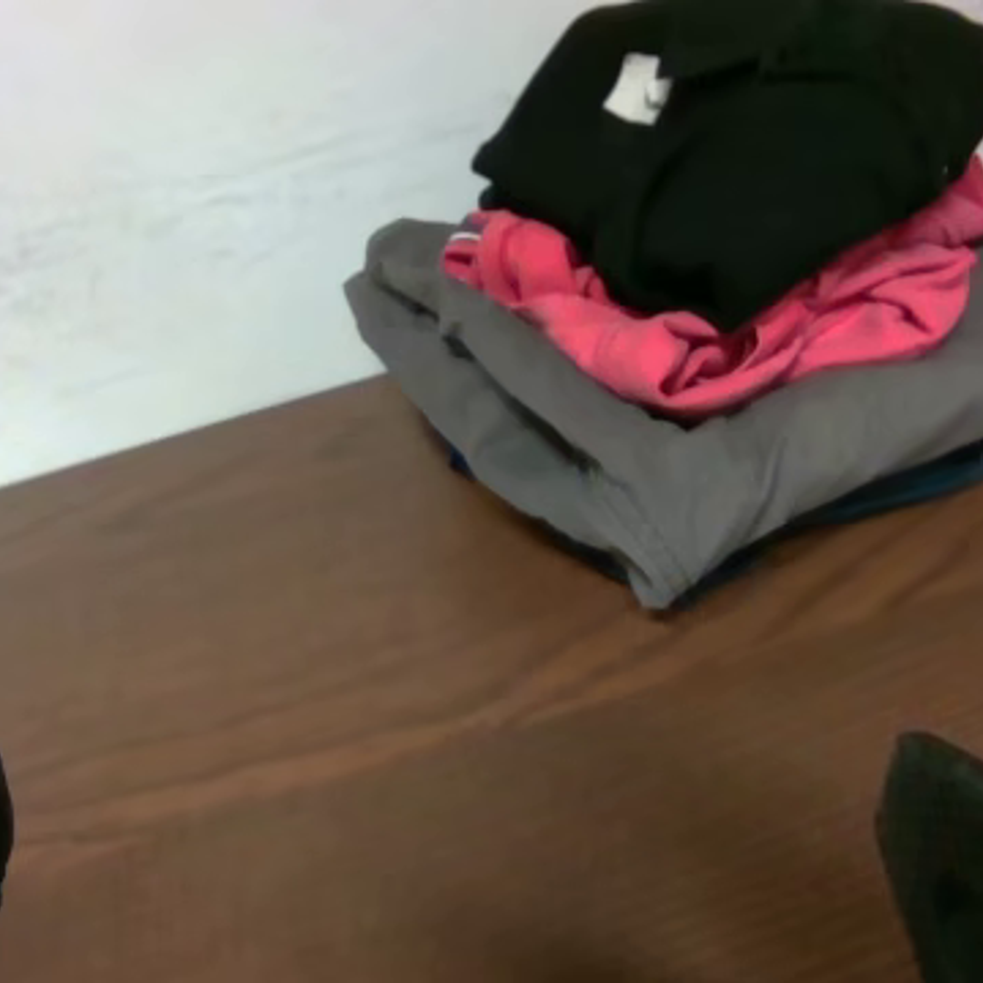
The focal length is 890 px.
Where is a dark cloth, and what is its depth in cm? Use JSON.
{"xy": [812, 137], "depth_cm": 32.3}
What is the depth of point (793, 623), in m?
0.336
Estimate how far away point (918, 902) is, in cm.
8.6
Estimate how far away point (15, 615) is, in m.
0.474
